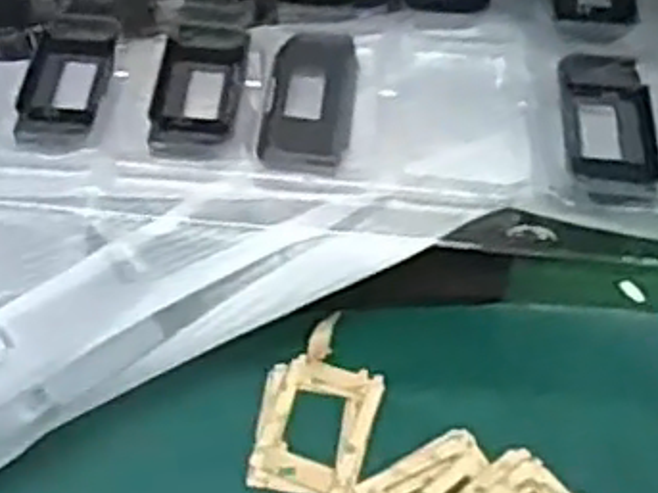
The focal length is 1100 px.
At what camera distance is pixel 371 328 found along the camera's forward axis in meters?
0.47

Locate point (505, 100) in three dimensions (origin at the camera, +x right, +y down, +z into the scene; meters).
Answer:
(0.076, -0.064, 0.489)

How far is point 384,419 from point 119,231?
0.437 ft

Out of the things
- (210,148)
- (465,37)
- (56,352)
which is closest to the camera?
(56,352)

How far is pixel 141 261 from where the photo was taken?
0.43 meters

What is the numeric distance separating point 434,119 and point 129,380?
17.1 cm

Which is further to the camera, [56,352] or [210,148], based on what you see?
[210,148]

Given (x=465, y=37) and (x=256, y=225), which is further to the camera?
(x=465, y=37)

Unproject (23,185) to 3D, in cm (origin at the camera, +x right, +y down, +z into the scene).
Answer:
(-12.7, -2.5, 44.5)

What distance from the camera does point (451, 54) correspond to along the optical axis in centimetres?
49.7

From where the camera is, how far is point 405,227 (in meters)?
0.46

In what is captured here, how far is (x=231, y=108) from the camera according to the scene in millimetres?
471

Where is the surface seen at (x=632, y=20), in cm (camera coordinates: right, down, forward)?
(13.5, -10.3, 50.8)

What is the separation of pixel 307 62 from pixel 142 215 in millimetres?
103

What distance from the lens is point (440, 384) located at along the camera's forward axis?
465 millimetres

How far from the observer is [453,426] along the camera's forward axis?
462 mm

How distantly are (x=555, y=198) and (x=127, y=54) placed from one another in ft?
0.63

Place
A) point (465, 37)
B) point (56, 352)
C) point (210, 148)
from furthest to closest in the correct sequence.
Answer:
point (465, 37) → point (210, 148) → point (56, 352)

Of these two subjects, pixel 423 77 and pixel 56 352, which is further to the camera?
pixel 423 77

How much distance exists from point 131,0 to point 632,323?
26.2 cm

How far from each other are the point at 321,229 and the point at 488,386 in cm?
9.4

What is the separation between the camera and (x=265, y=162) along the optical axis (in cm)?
45.4

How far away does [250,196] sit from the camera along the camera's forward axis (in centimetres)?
45.1
